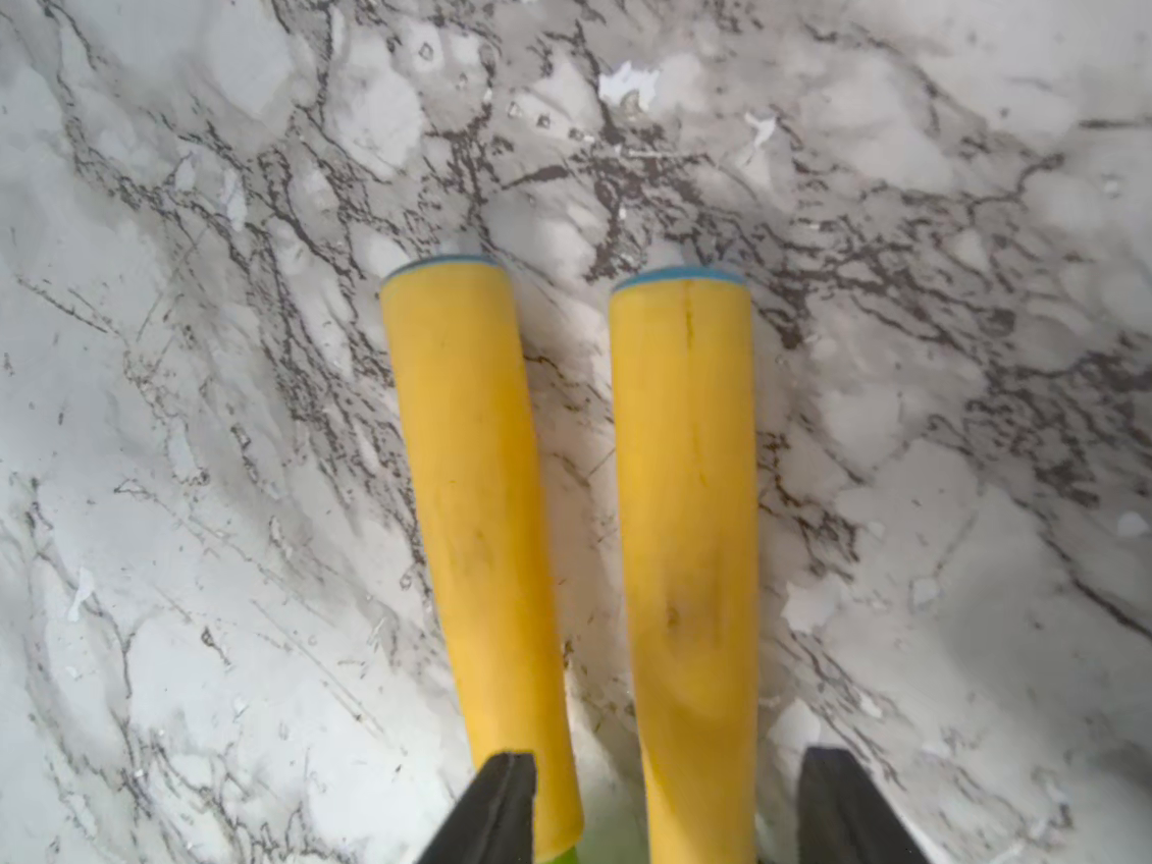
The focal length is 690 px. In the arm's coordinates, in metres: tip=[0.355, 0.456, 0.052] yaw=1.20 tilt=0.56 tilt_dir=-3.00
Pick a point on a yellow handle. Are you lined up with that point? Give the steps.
Yellow handle: at (443, 301)
Spot straight below the gripper: (680, 748)
Gap right in the picture ≈ -0.043 m
Gap up in the picture ≈ 0.068 m
Picture right, in the arm's axes = (cos(yaw), sin(yaw)) = (cos(1.20), sin(1.20)) = (0.362, 0.932)
Picture up, in the arm's axes = (-sin(yaw), cos(yaw)) = (-0.932, 0.362)
Move = gap right × picture right + gap up × picture up = -0.043 × (0.362, 0.932) + 0.068 × (-0.932, 0.362) = (-0.079, -0.015) m
Goal = tip + move = (0.355, 0.456) + (-0.079, -0.015) = (0.276, 0.441) m
Distance to move = √((-0.079)² + (-0.015)²) = 0.080 m
Lined up (within 0.02 m)? 0.080 ≥ 0.02, so no
